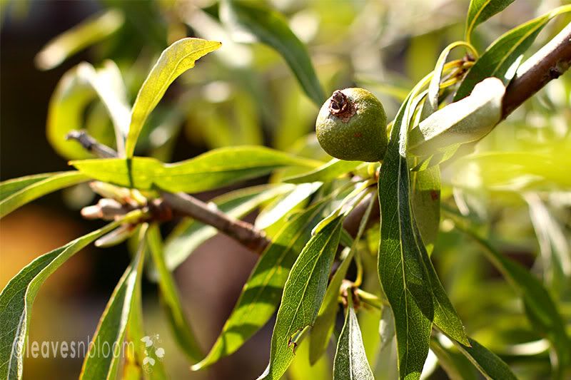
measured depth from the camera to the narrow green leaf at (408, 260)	24.7cm
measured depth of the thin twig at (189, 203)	31.5cm
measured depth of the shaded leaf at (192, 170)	32.0cm
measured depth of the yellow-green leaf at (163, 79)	26.9cm
